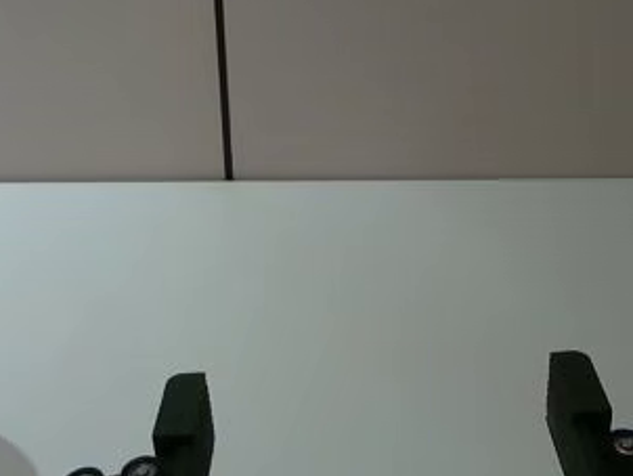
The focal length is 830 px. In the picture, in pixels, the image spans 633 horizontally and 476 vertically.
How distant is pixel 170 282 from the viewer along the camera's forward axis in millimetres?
455

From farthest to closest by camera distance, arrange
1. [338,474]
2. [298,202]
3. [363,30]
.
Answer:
[298,202] → [363,30] → [338,474]

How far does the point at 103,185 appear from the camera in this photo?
50.6 centimetres

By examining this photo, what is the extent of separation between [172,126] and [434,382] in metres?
0.208

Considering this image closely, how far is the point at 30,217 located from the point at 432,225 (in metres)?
0.234

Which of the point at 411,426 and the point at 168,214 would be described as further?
the point at 168,214

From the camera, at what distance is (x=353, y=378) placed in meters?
0.418

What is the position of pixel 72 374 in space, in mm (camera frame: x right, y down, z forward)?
(-117, 65, 415)

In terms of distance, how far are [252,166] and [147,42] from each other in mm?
103

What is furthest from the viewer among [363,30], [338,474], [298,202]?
[298,202]

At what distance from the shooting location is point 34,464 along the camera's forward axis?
0.381 meters

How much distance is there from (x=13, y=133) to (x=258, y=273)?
0.166m

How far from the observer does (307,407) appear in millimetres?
405

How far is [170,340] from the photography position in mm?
429

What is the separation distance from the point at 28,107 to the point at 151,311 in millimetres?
139

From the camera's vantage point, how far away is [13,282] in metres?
0.453

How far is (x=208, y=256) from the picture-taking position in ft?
1.539

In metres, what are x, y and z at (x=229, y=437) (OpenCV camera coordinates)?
(-0.039, 0.090, 0.393)

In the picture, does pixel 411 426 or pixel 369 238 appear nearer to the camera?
pixel 411 426

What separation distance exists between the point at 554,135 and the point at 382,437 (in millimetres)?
216

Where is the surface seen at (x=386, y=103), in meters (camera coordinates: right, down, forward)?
(0.041, -0.078, 0.475)

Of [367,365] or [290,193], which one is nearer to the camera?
[367,365]

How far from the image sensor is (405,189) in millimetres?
508
